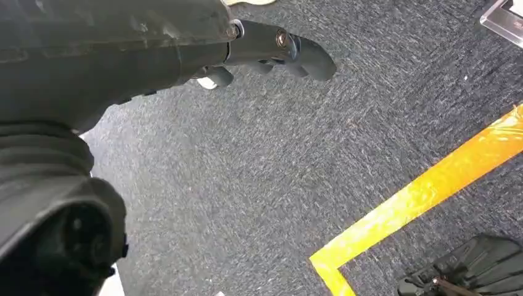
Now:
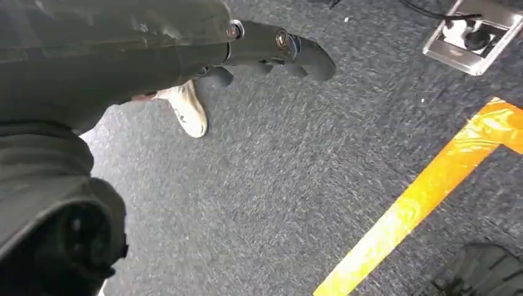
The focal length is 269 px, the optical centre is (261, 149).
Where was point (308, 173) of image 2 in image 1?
[322, 141]
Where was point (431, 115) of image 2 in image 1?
[472, 95]
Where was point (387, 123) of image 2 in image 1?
[419, 98]
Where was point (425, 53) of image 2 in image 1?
[482, 22]
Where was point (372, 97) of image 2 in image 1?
[407, 68]
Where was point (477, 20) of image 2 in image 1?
out of view
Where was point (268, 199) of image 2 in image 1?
[276, 162]
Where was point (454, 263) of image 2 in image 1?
[461, 251]
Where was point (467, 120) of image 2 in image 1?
[514, 106]
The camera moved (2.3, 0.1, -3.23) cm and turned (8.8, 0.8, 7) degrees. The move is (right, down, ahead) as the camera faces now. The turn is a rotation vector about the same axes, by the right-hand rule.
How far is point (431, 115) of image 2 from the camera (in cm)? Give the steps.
In image 1: (472, 95)
Lens distortion: small
Corrected for the turn = (472, 95) rotated by (-8.8, -0.8, -7) degrees = (455, 113)
Parallax in x = 455 − 431 = 24 px
Pixels from centre = 455 − 261 = 194 px
Depth = (focal length × move right − pixels from centre × move ahead) ÷ parallax = (269 × 2.3 − 194 × (-3.23)) ÷ 24 = (618.7 − (-626.62)) ÷ 24 = 1245.32 ÷ 24 = 51.9 cm
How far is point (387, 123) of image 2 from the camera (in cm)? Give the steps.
In image 1: (419, 98)
Lens distortion: small
Corrected for the turn = (419, 98) rotated by (-8.8, -0.8, -7) degrees = (406, 122)
Parallax in x = 406 − 387 = 19 px
Pixels from centre = 406 − 261 = 145 px
Depth = (focal length × move right − pixels from centre × move ahead) ÷ parallax = (269 × 2.3 − 145 × (-3.23)) ÷ 19 = (618.7 − (-468.35)) ÷ 19 = 1087.05 ÷ 19 = 57.2 cm
